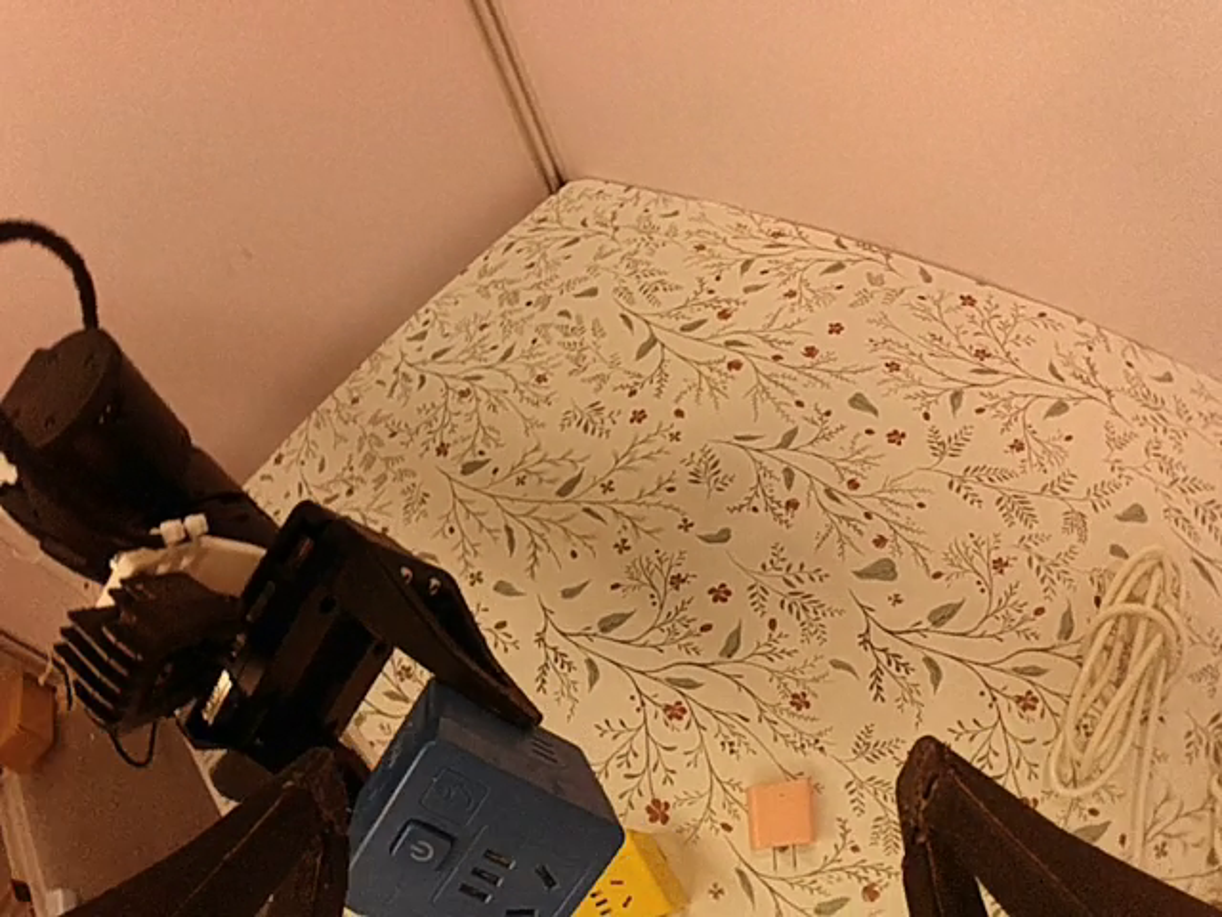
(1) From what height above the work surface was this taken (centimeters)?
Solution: 45.3 cm
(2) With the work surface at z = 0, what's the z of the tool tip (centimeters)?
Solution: 35.1 cm
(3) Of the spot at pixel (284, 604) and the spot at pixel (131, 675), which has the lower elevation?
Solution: The spot at pixel (284, 604)
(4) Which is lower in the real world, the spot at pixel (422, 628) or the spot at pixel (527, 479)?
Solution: The spot at pixel (527, 479)
